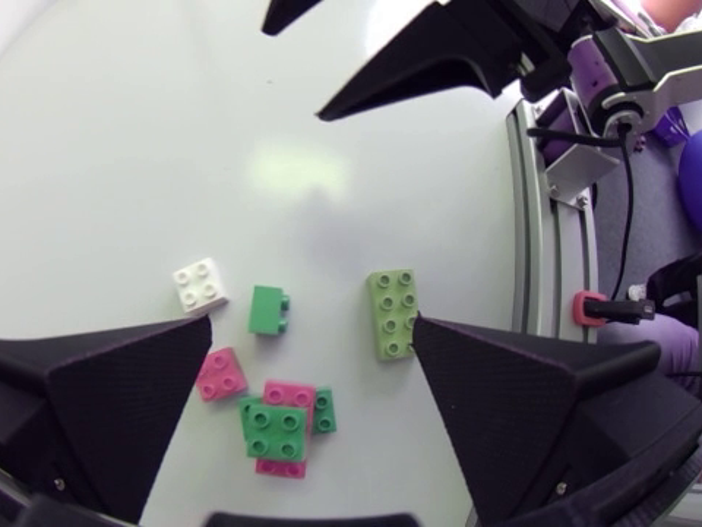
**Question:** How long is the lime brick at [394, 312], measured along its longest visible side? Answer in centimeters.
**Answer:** 6.3 cm

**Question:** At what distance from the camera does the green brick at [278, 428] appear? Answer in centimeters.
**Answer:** 15.8 cm

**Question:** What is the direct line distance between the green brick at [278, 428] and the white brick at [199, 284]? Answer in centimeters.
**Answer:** 11.5 cm

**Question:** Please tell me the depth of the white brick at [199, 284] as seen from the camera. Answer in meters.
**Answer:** 0.226 m

